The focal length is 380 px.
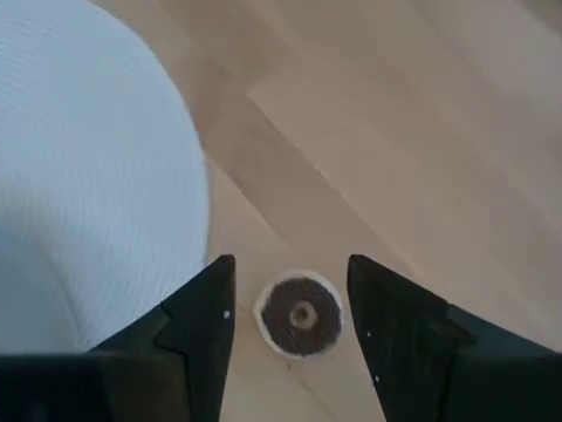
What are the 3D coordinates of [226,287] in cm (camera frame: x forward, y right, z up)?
(8.3, -1.2, -1.7)

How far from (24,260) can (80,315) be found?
5.0 cm

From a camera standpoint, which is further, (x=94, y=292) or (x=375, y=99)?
(x=375, y=99)

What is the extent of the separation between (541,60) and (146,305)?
0.326 metres

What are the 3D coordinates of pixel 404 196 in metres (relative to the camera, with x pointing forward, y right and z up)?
(0.257, 0.082, 0.010)

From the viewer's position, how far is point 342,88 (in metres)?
0.270

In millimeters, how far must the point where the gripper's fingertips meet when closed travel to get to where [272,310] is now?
117

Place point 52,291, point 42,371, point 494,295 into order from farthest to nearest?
point 494,295
point 52,291
point 42,371

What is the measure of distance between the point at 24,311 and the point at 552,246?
1.102 feet

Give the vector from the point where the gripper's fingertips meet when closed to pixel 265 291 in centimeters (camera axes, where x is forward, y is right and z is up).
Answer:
(11.3, -1.5, -2.9)

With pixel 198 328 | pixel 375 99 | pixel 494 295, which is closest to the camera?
pixel 198 328

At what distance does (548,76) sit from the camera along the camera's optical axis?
0.282 m

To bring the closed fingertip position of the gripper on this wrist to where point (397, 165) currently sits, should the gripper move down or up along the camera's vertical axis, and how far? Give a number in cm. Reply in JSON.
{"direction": "up", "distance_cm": 4.9}

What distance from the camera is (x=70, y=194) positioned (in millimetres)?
239

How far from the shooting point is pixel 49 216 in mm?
235

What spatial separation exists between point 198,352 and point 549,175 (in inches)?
11.33

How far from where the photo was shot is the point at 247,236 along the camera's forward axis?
0.244 metres

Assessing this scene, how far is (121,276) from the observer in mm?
231

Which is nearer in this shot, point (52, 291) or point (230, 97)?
point (52, 291)

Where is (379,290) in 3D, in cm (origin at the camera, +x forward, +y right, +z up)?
(8.7, 2.2, -1.8)

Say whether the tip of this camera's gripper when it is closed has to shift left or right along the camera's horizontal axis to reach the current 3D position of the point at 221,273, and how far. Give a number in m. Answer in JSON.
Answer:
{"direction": "left", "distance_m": 0.019}

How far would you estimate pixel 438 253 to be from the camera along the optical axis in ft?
0.819

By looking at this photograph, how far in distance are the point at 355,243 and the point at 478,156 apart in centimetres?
10.7

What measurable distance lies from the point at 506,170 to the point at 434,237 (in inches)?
2.80

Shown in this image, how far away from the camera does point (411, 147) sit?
264 millimetres

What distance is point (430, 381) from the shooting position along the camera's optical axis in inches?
2.71

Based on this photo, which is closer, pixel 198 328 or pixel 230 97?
pixel 198 328
